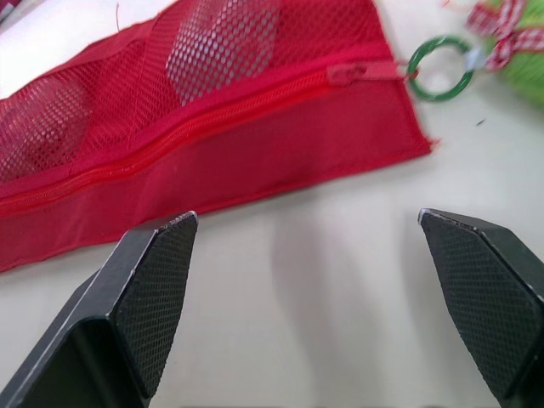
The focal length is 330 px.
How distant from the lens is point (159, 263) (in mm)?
71

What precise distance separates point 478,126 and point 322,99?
5.6 centimetres

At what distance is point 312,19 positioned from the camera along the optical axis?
138 millimetres

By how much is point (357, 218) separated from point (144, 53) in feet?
0.514

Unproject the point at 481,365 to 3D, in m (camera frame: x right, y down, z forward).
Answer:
(0.046, 0.036, 0.072)

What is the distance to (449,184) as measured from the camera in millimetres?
105

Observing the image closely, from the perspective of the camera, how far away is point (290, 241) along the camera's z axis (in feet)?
0.400

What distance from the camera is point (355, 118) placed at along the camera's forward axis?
12.8 cm

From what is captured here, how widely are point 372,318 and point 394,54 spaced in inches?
3.97

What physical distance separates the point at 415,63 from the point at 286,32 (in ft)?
0.177

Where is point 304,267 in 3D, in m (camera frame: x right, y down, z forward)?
(0.011, 0.023, 0.117)

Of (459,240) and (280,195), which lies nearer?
(459,240)

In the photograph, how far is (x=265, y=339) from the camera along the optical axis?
112 mm

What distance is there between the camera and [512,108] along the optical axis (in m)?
0.106

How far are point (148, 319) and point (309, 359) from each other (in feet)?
0.194

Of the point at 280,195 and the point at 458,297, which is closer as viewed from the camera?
the point at 458,297

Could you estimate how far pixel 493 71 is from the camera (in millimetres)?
113

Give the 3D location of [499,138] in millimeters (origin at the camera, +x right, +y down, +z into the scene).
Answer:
(72, -20, 104)

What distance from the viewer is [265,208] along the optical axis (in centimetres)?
13.0

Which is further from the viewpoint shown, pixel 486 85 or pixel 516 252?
pixel 486 85
